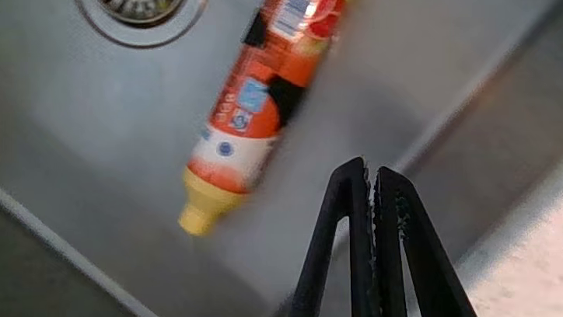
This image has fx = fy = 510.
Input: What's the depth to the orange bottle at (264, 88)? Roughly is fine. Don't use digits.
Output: Thirty-six centimetres
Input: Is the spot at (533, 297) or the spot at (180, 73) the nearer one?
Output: The spot at (533, 297)
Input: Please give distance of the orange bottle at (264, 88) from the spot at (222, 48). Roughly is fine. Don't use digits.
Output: Seven centimetres
